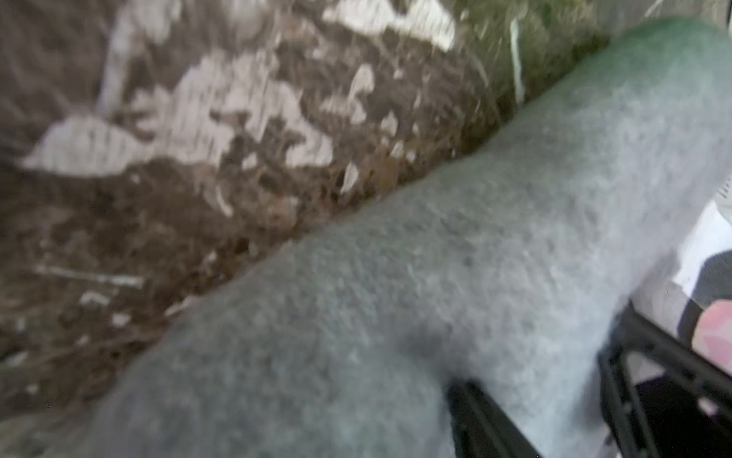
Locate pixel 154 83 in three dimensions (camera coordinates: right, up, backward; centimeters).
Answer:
(-4.7, 3.1, -6.5)

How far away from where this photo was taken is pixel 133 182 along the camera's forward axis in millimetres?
68

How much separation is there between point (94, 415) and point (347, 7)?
4.67 inches

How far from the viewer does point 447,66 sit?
10.6 cm

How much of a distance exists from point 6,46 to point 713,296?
59.6 cm

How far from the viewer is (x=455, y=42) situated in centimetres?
10.6

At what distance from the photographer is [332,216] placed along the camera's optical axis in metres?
0.10

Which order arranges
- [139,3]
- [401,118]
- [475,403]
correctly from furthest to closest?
[401,118] → [475,403] → [139,3]

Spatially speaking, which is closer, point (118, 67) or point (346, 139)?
point (118, 67)

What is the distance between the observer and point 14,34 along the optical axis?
53mm

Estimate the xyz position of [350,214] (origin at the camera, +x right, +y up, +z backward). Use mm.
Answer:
(-5, 5, -101)

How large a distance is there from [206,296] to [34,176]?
0.139 feet

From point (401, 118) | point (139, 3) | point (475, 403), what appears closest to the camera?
point (139, 3)

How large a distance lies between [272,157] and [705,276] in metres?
0.47

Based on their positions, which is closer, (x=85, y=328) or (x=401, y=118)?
(x=85, y=328)

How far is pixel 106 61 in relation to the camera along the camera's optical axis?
60 mm

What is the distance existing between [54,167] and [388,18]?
91 millimetres

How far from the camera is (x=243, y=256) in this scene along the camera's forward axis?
85 mm

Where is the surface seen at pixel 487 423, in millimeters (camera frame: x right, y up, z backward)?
(29, -44, -75)

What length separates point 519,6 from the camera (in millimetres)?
118

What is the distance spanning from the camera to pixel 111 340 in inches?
2.90

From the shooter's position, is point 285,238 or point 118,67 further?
point 285,238

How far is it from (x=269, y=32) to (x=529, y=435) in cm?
14.4
